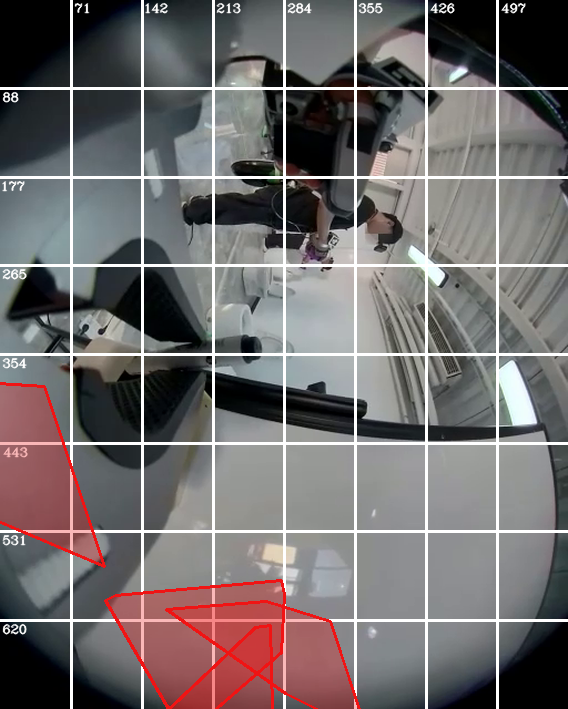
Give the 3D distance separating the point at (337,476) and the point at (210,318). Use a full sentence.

Going straight from the point at (337,476) to the point at (210,318) covers 1787 mm.

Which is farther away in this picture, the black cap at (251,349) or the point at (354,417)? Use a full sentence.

When the black cap at (251,349) and the point at (354,417) are compared by camera distance, the farther is the point at (354,417).

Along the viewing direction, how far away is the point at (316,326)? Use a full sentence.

The camera is separated from the point at (316,326) by 2776 mm.

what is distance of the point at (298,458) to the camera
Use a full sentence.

From the viewpoint of this photo, the point at (298,458) is 154 mm away.

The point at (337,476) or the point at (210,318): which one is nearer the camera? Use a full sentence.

For the point at (337,476) versus the point at (210,318), closer to the camera is the point at (337,476).

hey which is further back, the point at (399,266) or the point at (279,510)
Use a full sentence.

Of the point at (399,266) and the point at (279,510), the camera is farther from the point at (399,266).

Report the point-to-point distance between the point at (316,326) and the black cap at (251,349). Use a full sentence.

Going straight from the point at (316,326) to the black cap at (251,349) covers 2775 mm.

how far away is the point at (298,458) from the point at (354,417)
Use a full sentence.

The real-world distance between the point at (354,417) and the point at (298,458) is approximately 79 mm.

